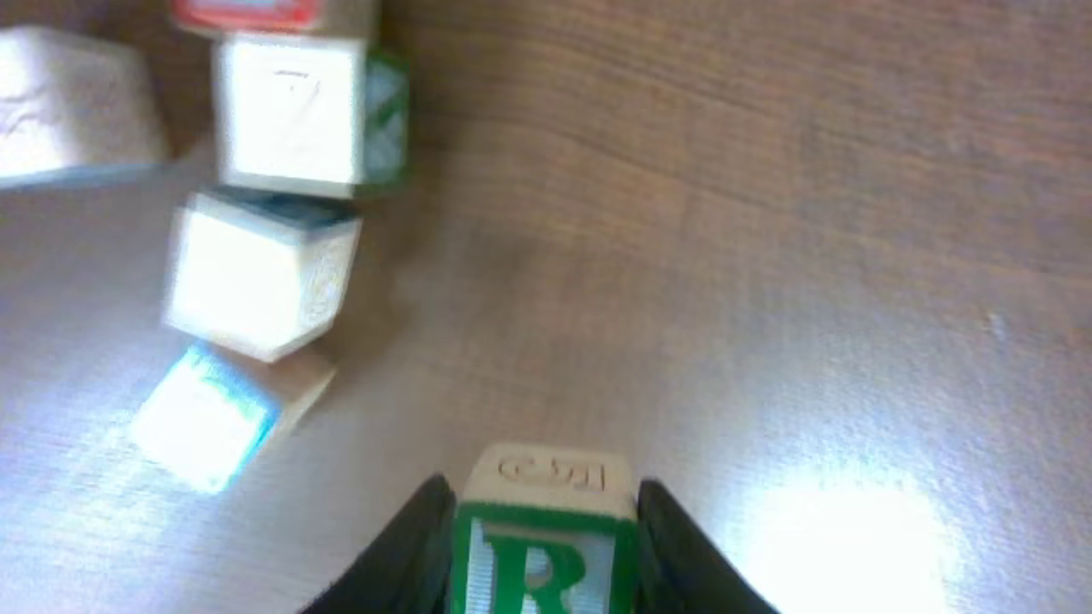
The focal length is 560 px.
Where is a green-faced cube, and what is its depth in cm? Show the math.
Pixel: (313, 92)
Edge pixels: (219, 111), (405, 121)
Apparent span = sqrt((405 - 219)^2 + (121 - 111)^2) = 186 px
Actual span: about 3.9 cm
Depth = focal length * actual span / apparent span = 560 * 3.9 / 186 = 11.7 cm
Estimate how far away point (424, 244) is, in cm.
14.9
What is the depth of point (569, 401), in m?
0.155
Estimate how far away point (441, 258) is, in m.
0.149
